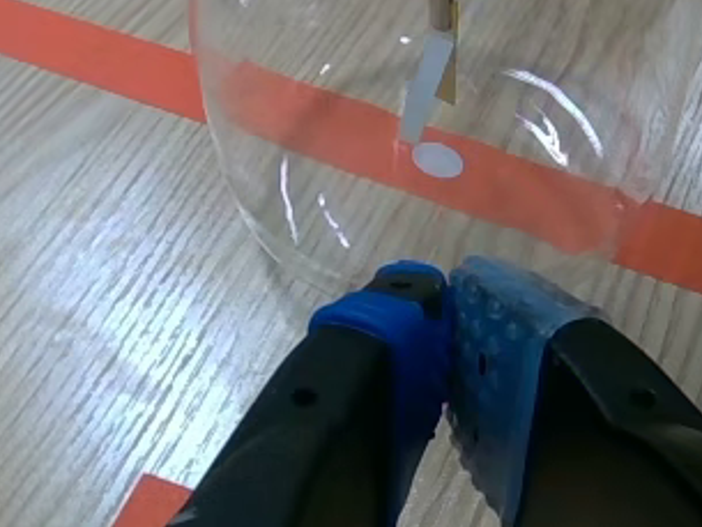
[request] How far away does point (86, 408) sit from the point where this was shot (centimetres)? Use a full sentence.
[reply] Seen from the camera, point (86, 408) lies at a depth of 18.5 cm.
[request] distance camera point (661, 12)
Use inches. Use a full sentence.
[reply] Measured from the camera, point (661, 12) is 9.3 in away.
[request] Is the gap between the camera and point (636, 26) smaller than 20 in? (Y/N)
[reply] Y
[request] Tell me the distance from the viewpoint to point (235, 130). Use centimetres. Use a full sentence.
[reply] Seen from the camera, point (235, 130) lies at a depth of 22.2 cm.
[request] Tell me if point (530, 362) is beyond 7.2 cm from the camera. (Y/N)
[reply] Y
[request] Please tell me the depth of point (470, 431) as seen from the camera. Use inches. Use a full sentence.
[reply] In this image, the depth of point (470, 431) is roughly 5.4 in.
